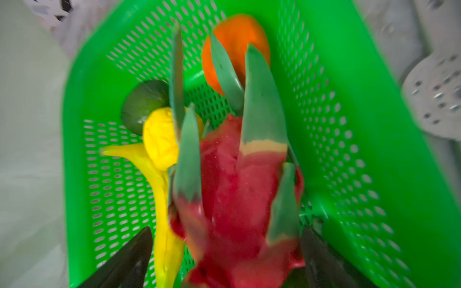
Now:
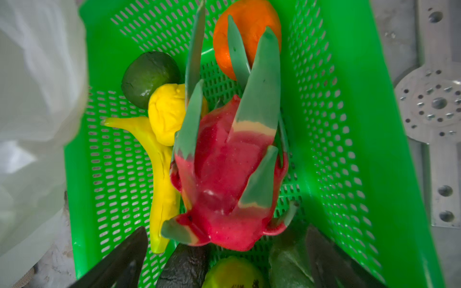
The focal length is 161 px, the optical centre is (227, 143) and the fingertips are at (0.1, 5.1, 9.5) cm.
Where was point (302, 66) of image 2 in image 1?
[295, 72]
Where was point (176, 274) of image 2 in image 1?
out of view
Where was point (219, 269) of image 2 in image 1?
out of view
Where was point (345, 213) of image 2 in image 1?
[367, 234]
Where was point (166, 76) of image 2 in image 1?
[161, 101]
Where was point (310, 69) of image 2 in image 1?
[302, 74]
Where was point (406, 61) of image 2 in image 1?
[412, 51]
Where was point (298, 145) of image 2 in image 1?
[302, 157]
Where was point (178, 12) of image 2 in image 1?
[167, 40]
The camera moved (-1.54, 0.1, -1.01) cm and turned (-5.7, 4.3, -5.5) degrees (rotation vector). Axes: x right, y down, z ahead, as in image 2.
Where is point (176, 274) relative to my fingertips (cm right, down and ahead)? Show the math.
Match in image 1: out of view, so can't triangulate
Estimated depth ≈ 16.6 cm
Right of the camera ≈ -5.2 cm
Down from the camera ≈ 12.6 cm
Offset = (right, down, depth) - fingertips = (-5.2, 12.6, 16.6) - (0.1, 5.1, 9.5) = (-5.3, 7.5, 7.1) cm
Is that point where the fingertips would close? no
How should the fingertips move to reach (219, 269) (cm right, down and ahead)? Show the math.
Match in image 1: out of view, so can't triangulate
Estimated depth ≈ 15.5 cm
Right of the camera ≈ -0.7 cm
Down from the camera ≈ 11.3 cm
Offset = (right, down, depth) - fingertips = (-0.7, 11.3, 15.5) - (0.1, 5.1, 9.5) = (-0.8, 6.2, 6.0) cm
Is that point where the fingertips would close? no
